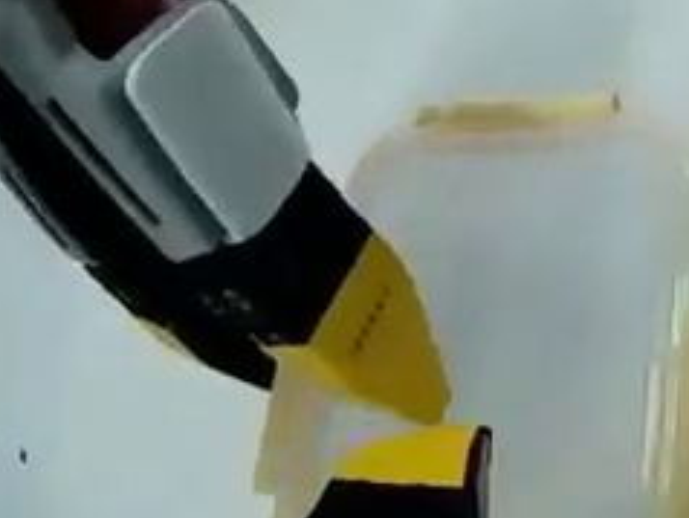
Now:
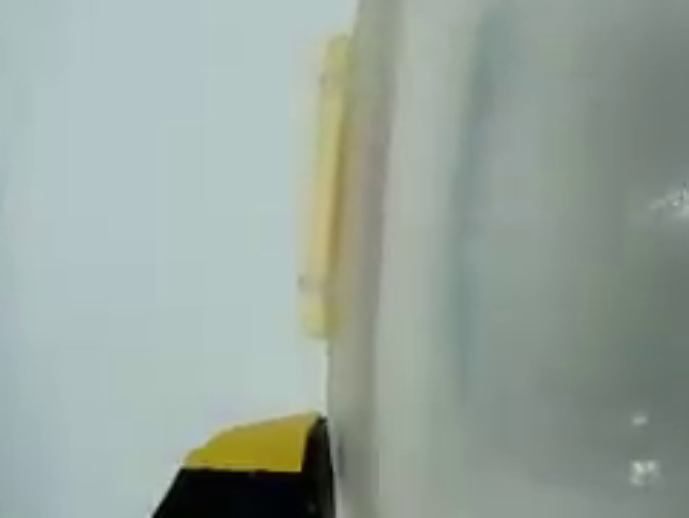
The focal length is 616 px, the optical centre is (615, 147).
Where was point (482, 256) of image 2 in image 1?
out of view
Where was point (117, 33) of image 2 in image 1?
[137, 348]
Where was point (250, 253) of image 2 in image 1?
out of view
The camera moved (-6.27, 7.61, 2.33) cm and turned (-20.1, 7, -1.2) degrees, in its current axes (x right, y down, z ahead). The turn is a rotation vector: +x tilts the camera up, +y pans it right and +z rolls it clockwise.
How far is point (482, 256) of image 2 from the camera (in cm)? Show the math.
In image 1: out of view, so can't triangulate
Depth by eye ≈ 15.3 cm
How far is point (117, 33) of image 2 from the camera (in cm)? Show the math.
In image 1: (137, 348)
Lens distortion: too large to triangulate
Depth by eye ≈ 22.5 cm
